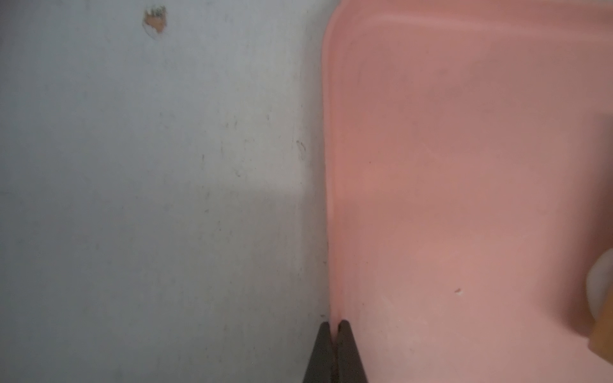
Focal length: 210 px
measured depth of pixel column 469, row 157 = 4.3 inches.
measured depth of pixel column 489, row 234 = 4.2 inches.
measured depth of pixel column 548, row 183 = 4.4 inches.
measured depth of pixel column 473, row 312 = 4.1 inches.
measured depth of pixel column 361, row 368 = 2.6 inches.
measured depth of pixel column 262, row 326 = 3.8 inches.
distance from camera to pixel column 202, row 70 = 3.8 inches.
